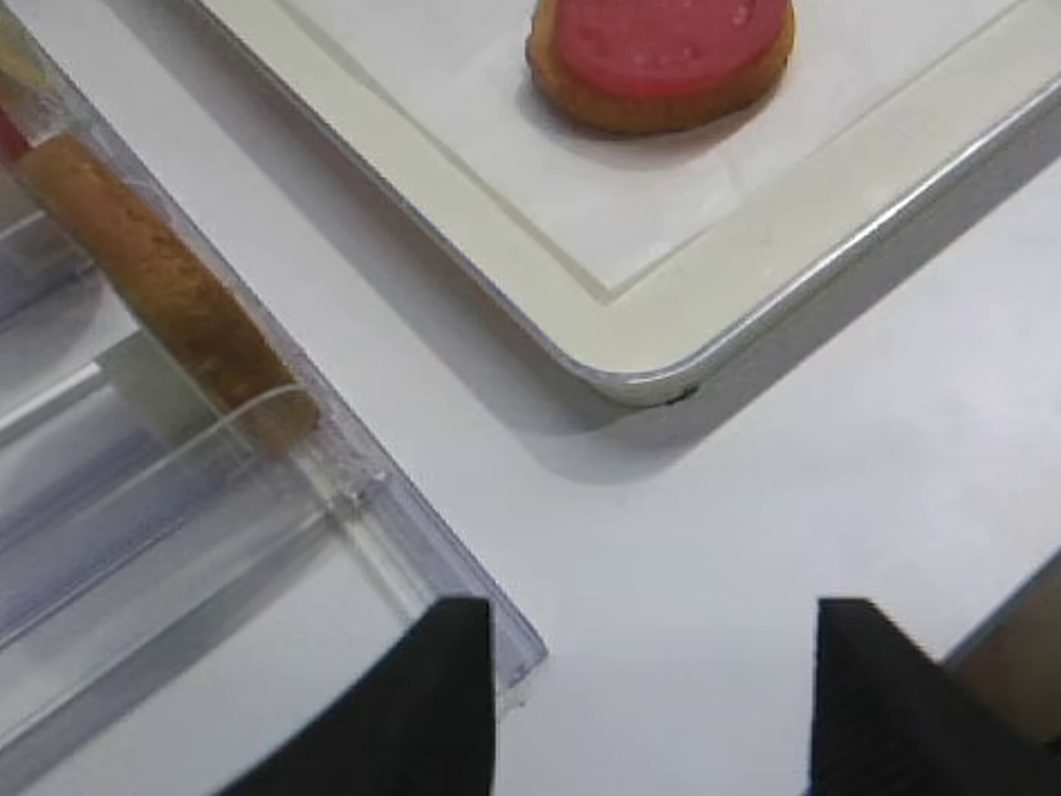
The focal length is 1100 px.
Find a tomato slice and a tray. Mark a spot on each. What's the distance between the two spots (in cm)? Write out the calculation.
Tomato slice: pixel (671, 10), depth ~ 38.4 cm
Tray: pixel (873, 205), depth ~ 36.0 cm
Difference across the image ~ 9.8 cm
Depth difference = 38.4 - 36.0 = 2.4 cm
Straight-line distance = sqrt(difference across the image**2 + depth difference**2) = sqrt(9.8**2 + 2.4**2) = 10.1 cm
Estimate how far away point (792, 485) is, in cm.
31.1
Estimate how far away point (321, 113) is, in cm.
41.3
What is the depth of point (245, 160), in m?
0.408
